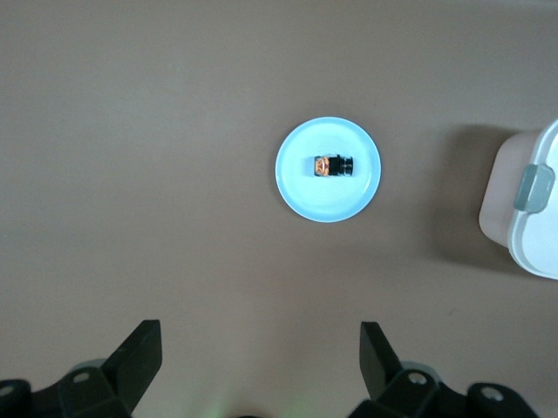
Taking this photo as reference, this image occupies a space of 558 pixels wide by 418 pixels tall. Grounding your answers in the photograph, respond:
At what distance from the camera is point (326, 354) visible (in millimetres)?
679

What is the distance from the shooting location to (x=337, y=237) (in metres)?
0.637

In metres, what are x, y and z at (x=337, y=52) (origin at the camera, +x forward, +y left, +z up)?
(0.581, -0.097, 0.277)

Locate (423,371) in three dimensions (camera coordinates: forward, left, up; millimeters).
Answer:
(108, -45, -51)

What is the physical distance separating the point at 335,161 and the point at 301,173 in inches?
2.62

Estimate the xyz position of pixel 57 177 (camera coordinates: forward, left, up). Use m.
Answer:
(0.633, 0.423, 0.067)

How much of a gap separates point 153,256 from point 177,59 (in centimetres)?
36.6

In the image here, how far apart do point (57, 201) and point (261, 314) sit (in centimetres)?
45.0

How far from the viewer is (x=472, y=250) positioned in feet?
2.077

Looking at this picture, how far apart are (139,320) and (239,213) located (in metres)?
0.303

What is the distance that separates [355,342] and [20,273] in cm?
68.3

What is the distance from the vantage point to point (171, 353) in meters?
0.689

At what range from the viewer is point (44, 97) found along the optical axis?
1.997 feet

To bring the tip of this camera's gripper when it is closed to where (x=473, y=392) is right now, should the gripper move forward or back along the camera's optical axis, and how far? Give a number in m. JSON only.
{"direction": "back", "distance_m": 0.067}

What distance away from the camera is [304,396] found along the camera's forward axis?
0.697 meters

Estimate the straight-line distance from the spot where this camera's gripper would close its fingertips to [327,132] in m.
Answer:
0.488

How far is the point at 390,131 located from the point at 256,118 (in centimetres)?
23.9

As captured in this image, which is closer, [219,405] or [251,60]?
[251,60]

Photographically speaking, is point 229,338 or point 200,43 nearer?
point 200,43

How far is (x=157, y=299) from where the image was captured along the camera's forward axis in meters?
0.669

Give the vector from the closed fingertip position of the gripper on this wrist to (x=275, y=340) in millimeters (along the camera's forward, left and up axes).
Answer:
(513, 1, -195)

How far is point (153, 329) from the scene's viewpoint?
14.3 centimetres

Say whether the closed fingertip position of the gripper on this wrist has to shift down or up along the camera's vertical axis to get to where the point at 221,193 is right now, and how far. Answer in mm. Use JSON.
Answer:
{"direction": "up", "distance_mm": 98}

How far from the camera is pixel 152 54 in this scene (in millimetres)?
591

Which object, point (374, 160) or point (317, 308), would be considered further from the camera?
point (317, 308)
